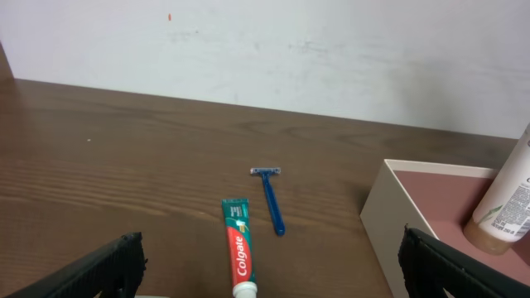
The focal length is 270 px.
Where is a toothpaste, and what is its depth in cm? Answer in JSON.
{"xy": [236, 205], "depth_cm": 32.7}
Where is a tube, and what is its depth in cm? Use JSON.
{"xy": [498, 226], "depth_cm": 30.3}
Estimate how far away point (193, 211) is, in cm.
32.8
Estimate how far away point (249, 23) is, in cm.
52.6
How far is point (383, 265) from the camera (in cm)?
27.8
